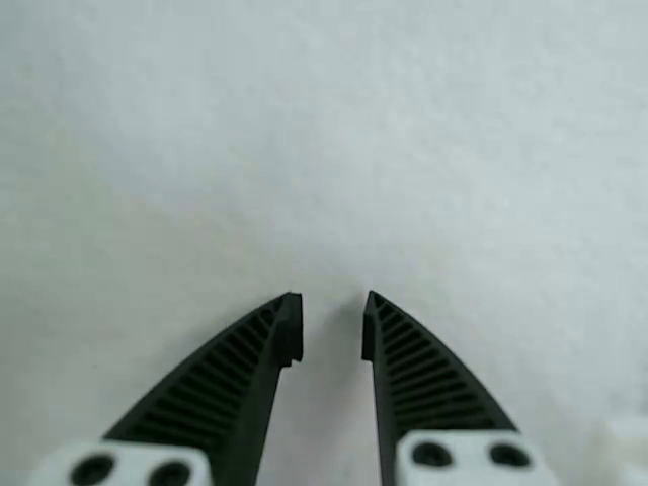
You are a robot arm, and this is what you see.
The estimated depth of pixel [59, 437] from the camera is 14 cm.
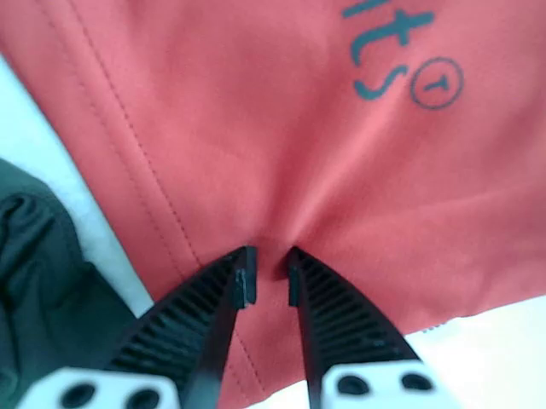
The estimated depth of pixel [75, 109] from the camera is 10 cm.
